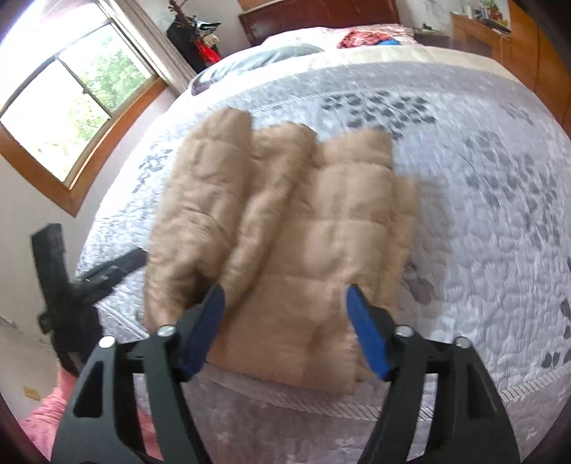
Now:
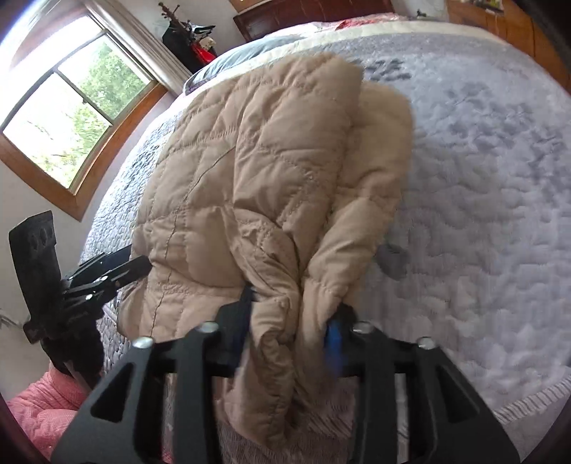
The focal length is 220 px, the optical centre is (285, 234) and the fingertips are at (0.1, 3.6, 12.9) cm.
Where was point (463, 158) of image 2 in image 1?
[474, 209]
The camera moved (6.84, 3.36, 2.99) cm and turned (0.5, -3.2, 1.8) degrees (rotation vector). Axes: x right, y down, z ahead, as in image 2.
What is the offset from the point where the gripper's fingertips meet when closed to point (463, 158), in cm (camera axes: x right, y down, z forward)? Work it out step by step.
In image 1: (474, 209)
Lens distortion: too large to triangulate
Depth ≈ 13.8 cm
Right of the camera ≈ 15.8 cm
Down from the camera ≈ -6.7 cm
Offset = (right, down, depth) - fingertips = (15.8, -6.7, 13.8) - (0.1, 3.6, 12.9) = (15.7, -10.3, 0.9) cm
Is that point where the fingertips would close? no
